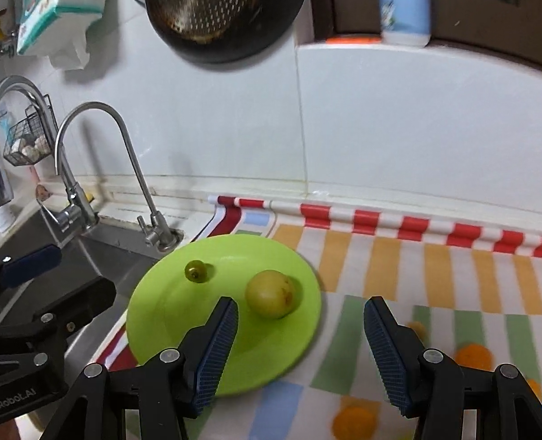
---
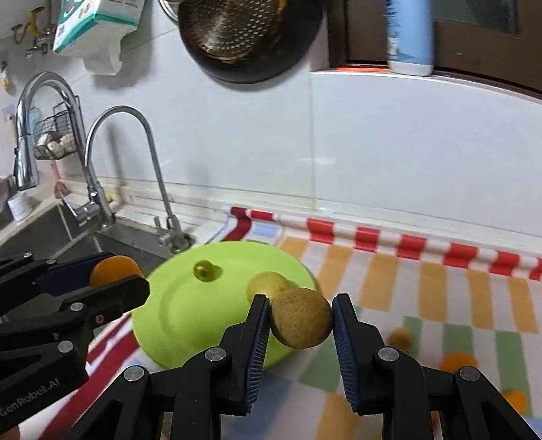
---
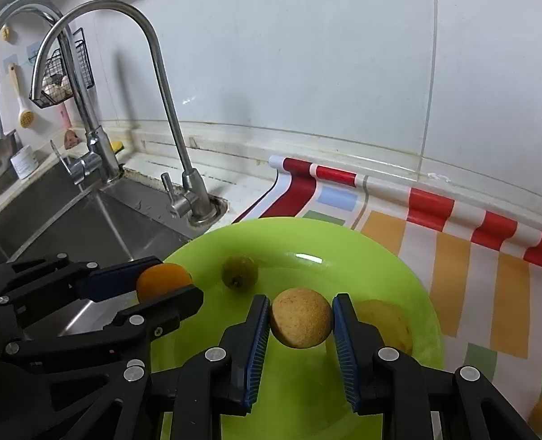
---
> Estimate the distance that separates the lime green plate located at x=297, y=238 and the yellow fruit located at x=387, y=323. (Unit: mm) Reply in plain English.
The segment joining the lime green plate located at x=297, y=238 and the yellow fruit located at x=387, y=323 has a length of 116 mm.
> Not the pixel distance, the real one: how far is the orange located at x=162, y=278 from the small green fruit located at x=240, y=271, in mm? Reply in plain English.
The distance of the orange located at x=162, y=278 from the small green fruit located at x=240, y=271 is about 61 mm.
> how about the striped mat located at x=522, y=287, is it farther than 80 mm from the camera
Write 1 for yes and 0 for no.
1
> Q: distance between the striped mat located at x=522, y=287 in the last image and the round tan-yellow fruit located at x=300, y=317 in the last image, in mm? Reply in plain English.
Between the striped mat located at x=522, y=287 in the last image and the round tan-yellow fruit located at x=300, y=317 in the last image, the distance is 216 mm.
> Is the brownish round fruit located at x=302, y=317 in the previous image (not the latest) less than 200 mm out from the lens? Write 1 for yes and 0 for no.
1
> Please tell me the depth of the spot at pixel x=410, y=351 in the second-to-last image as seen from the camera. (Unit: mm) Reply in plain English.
The camera sees the spot at pixel x=410, y=351 in the second-to-last image at a depth of 232 mm.
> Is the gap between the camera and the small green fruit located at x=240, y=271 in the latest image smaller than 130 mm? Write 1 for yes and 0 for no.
0
